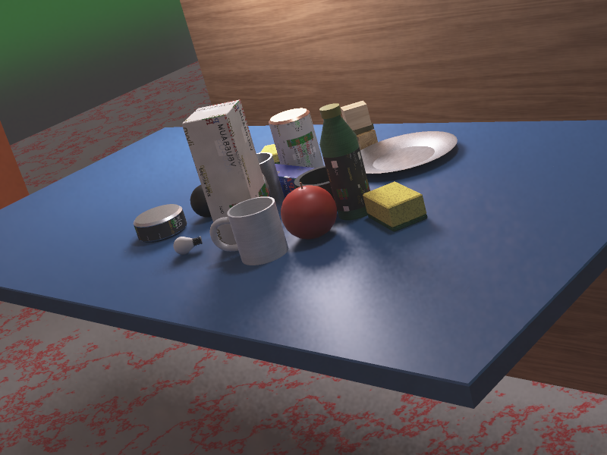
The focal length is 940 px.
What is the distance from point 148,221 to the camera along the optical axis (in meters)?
1.539

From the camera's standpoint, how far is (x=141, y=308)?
130.8 centimetres

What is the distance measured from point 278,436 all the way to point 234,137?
1.023 metres

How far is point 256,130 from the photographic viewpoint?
6.690 feet

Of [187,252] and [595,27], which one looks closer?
[187,252]

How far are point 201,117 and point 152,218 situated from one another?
26.0cm

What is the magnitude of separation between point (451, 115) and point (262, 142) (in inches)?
15.48

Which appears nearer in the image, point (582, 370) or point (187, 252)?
point (187, 252)

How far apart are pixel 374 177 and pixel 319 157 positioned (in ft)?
0.449

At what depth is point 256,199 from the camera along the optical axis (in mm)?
1375

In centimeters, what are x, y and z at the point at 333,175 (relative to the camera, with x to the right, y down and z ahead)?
(4.4, -7.7, 138.8)

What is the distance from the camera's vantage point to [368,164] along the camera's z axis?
1.607 metres

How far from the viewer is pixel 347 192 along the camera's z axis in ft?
4.564

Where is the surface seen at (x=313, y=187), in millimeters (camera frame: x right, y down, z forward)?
(15, -58, 1360)

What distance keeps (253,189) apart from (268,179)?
104 mm

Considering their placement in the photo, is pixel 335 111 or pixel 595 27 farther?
pixel 595 27

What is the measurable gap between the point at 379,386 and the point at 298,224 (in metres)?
0.384

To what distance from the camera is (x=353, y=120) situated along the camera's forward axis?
5.467 ft

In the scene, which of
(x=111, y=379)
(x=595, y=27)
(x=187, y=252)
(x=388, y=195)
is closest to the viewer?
(x=388, y=195)

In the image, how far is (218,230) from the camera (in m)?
1.420

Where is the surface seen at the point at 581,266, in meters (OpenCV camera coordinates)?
(0.321, 0.045, 1.086)

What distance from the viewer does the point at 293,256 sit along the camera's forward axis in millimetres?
1337

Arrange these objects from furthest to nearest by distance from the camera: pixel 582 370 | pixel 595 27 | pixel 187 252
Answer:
pixel 582 370, pixel 595 27, pixel 187 252
